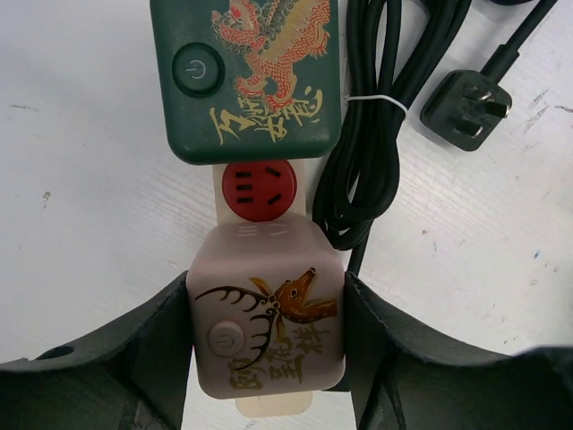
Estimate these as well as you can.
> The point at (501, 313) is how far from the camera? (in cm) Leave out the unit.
23.0
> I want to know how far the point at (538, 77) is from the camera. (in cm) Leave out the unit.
19.6
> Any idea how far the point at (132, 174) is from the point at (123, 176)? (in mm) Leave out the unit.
6
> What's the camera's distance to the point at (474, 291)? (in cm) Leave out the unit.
22.5
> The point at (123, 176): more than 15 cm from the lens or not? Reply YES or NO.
YES.
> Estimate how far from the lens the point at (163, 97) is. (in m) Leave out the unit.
0.103
